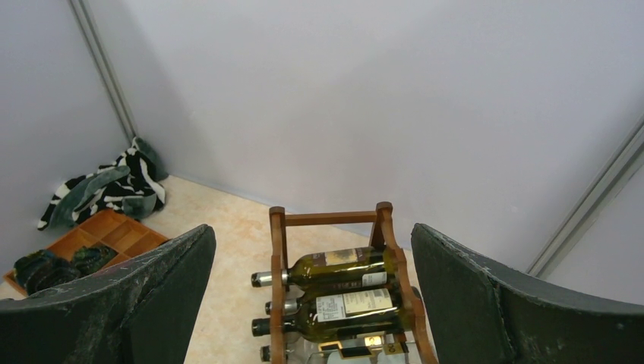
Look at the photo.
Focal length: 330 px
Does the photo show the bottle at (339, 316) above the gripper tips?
No.

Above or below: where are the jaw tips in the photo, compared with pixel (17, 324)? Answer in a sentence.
In the photo, the jaw tips are above pixel (17, 324).

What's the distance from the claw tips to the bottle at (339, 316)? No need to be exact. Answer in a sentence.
Measured from the fingertips, the bottle at (339, 316) is 434 millimeters away.

